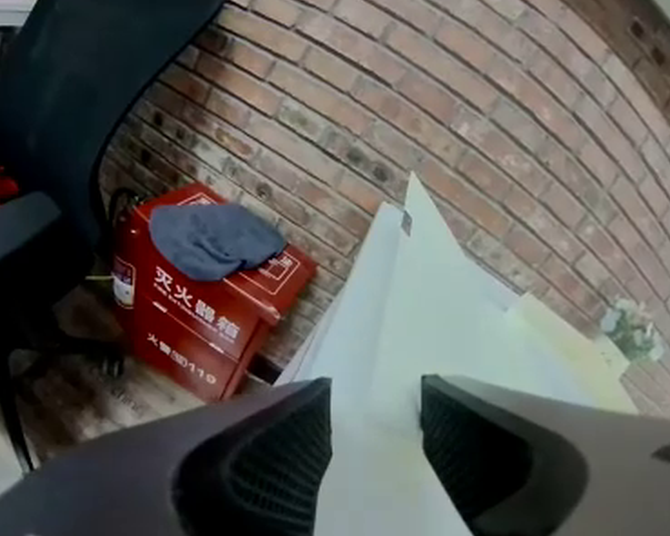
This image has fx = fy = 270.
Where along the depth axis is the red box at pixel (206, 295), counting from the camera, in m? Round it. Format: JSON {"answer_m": 0.51}
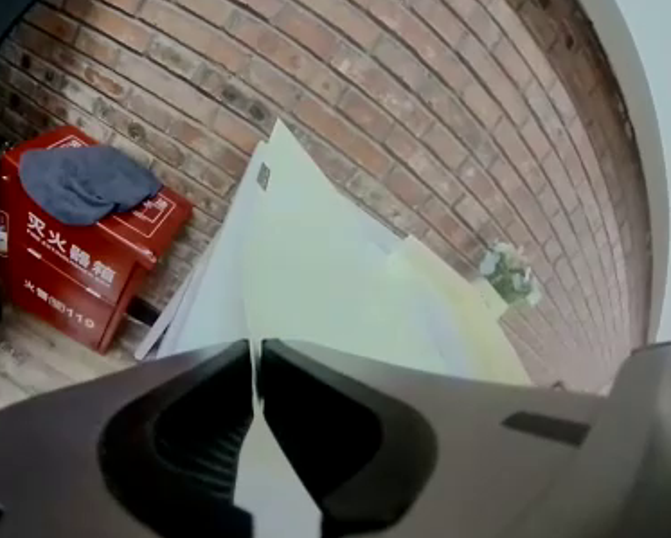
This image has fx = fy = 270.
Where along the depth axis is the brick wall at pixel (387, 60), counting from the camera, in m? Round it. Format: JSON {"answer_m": 0.43}
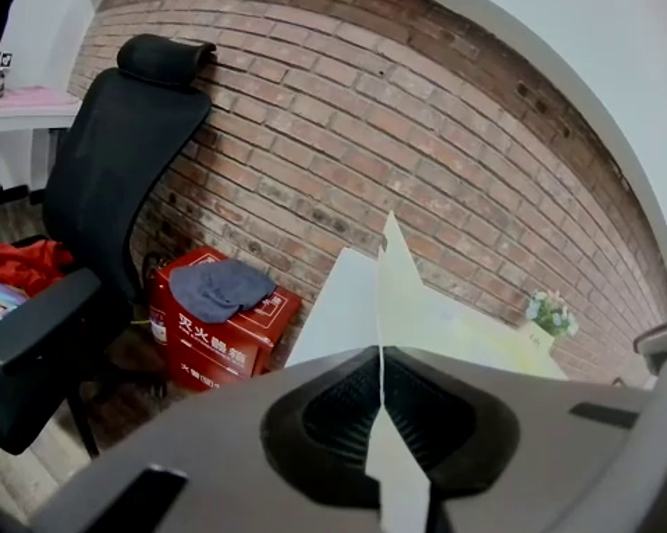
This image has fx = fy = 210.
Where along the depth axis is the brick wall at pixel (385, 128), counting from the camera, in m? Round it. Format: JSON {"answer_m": 0.44}
